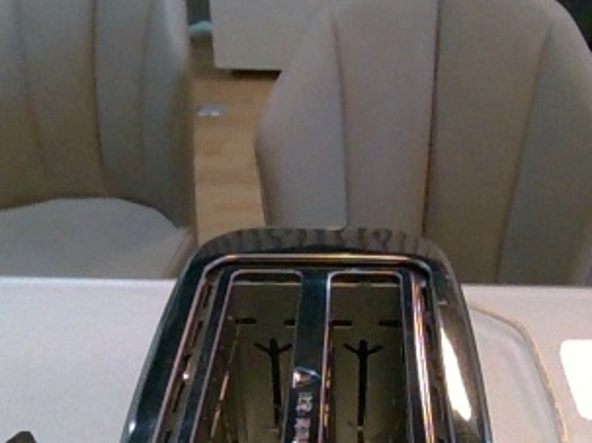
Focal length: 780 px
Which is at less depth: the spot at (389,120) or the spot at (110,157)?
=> The spot at (389,120).
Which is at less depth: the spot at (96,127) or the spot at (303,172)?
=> The spot at (303,172).
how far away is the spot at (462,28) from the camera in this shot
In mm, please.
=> 1103 mm.
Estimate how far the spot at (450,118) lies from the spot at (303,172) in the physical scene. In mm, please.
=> 231 mm.
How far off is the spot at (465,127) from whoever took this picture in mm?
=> 1132 mm.
